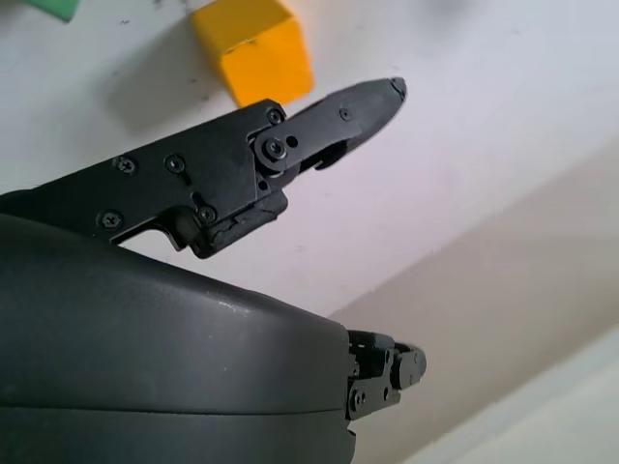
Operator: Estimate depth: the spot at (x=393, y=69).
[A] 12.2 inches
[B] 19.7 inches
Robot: [A]
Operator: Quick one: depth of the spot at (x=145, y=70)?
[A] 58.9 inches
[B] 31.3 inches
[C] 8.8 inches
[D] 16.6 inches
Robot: [C]
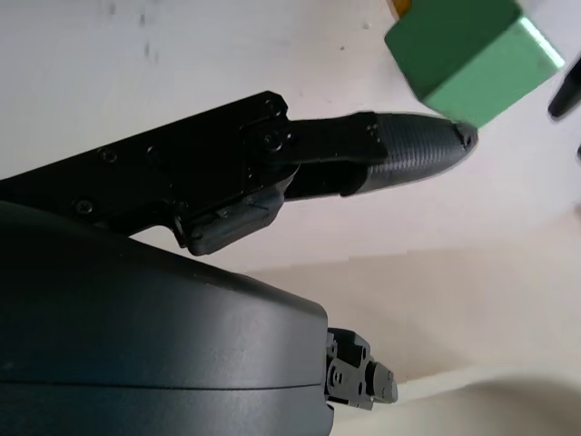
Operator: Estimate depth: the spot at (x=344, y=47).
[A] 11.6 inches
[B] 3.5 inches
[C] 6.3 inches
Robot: [A]
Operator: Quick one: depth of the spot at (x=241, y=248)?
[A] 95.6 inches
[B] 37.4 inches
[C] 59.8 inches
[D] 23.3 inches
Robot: [D]
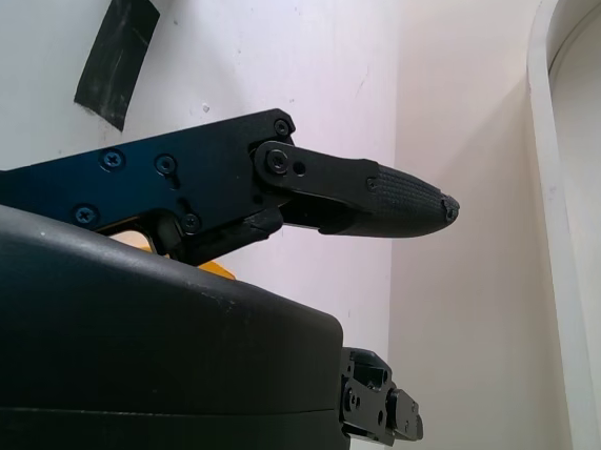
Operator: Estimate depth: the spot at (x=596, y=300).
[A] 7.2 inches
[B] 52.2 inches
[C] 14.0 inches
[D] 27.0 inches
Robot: [D]
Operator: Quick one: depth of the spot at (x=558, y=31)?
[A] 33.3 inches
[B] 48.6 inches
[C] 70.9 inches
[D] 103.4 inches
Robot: [A]
